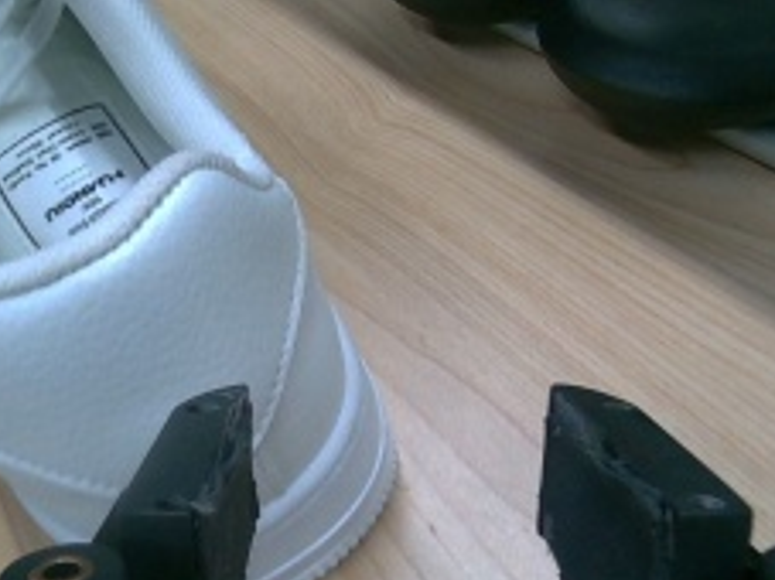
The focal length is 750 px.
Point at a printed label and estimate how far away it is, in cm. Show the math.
Position in the image: (93, 175)
Edge pixels: (12, 213), (123, 134)
Apparent span = √((123 − 12)² + (213 − 134)²) = 136 px
Actual span ≈ 2.9 cm
Depth = focal length × actual span / apparent span = 750 × 2.9 / 136 = 16.0 cm
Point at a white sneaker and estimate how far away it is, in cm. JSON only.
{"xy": [121, 295], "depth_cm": 10.4}
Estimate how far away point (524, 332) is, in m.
0.20
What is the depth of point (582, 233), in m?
0.21
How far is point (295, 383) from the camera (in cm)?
13.1
